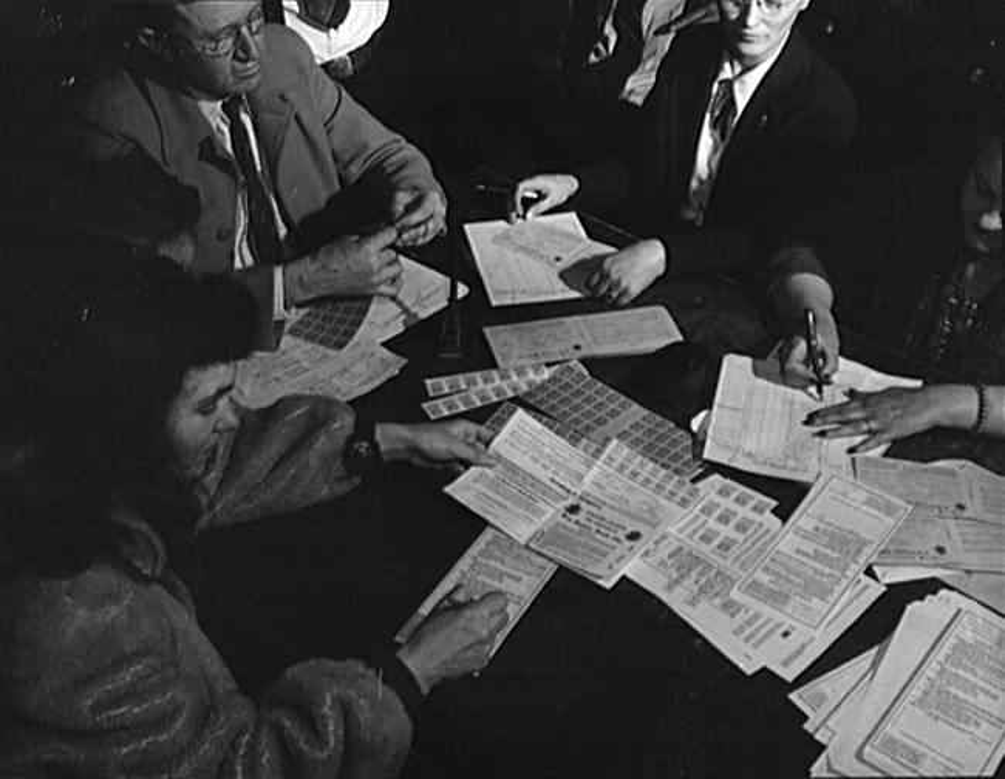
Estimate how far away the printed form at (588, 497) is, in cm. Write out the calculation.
Edge pixels: (445, 487), (699, 498)
True size ≈ 37.5 cm
Apparent size = √((699 − 445)² + (498 − 487)²) = 254 px
Focal length ≈ 1080 px
Distance from the camera = focal length × true size / apparent size = 1080 × 37.5 / 254 = 159.4 cm
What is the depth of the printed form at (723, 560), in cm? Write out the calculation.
Edge pixels: (697, 485), (859, 617)
True size ≈ 28.6 cm
Apparent size = √((859 − 697)² + (617 − 485)²) = 209 px
Distance from the camera = focal length × true size / apparent size = 1080 × 28.6 / 209 = 147.8 cm
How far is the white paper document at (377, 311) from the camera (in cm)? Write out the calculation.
Edge pixels: (286, 339), (431, 268)
True size ≈ 28.3 cm
Apparent size = √((431 − 286)² + (339 − 268)²) = 161 px
Distance from the camera = focal length × true size / apparent size = 1080 × 28.3 / 161 = 189.8 cm
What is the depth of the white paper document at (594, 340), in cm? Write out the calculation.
Edge pixels: (490, 349), (678, 326)
True size ≈ 32.5 cm
Apparent size = √((678 − 490)² + (349 − 326)²) = 189 px
Distance from the camera = focal length × true size / apparent size = 1080 × 32.5 / 189 = 185.7 cm
